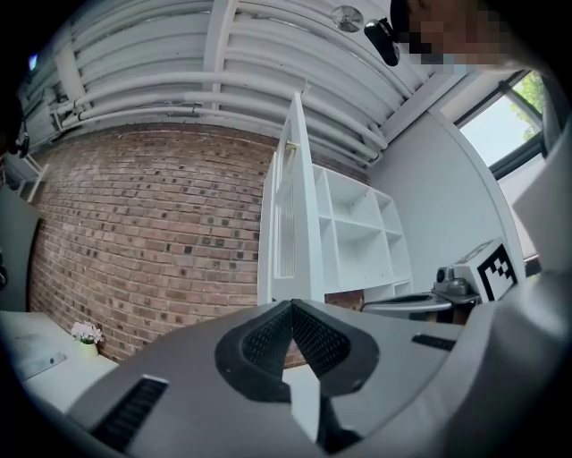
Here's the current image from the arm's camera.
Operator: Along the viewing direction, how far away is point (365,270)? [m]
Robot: 0.808m
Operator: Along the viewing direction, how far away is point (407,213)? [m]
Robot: 1.056m
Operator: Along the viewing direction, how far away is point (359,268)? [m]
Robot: 0.844m
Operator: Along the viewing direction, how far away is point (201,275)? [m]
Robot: 0.589m
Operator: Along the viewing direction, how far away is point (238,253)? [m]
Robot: 0.692m
